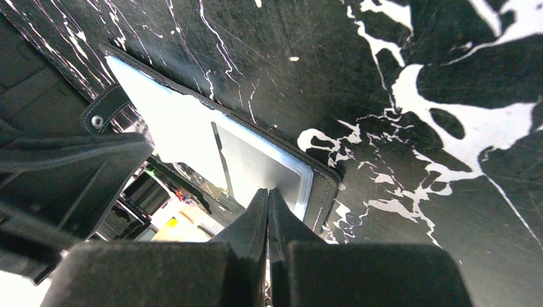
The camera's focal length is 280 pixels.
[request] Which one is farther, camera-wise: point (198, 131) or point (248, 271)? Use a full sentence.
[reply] For point (198, 131) versus point (248, 271), the deeper object is point (198, 131).
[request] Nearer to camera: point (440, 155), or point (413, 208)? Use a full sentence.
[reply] Between point (440, 155) and point (413, 208), the one more in the foreground is point (440, 155).
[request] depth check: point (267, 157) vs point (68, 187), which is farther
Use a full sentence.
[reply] Comparing point (267, 157) with point (68, 187), the object at greater depth is point (68, 187).
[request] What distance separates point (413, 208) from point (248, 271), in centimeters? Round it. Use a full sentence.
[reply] Going straight from point (413, 208) to point (248, 271) covers 7cm.
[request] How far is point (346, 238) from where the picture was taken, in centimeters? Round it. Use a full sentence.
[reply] The estimated depth of point (346, 238) from the camera is 16cm.
